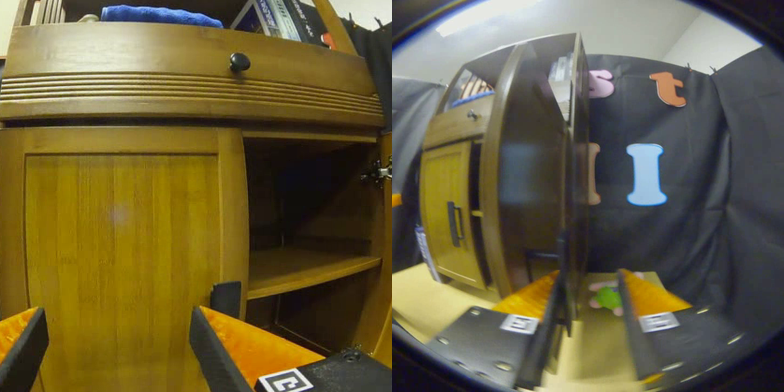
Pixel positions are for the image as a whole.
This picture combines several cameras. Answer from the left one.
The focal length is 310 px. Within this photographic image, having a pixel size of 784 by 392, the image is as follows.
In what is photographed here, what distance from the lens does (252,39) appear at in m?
0.340

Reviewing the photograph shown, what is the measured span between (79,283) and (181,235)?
0.117 metres

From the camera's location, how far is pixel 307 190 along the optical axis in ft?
2.025

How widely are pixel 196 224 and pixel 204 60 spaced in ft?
0.685

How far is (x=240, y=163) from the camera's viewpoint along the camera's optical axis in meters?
0.327

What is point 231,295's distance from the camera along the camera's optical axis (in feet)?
0.929

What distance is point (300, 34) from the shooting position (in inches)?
19.45

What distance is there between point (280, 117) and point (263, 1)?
41.4cm

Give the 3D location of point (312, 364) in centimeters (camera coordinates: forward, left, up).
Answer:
(8.6, -4.7, -6.8)

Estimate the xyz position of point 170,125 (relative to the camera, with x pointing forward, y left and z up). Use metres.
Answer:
(0.305, 0.025, 0.084)

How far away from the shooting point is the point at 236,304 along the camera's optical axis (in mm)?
285

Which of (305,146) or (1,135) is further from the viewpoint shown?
(305,146)

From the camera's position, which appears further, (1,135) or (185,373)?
(185,373)

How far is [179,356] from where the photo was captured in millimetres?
298

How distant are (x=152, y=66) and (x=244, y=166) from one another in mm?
160

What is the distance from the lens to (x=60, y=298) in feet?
0.855

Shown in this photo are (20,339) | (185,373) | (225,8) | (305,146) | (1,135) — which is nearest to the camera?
(20,339)
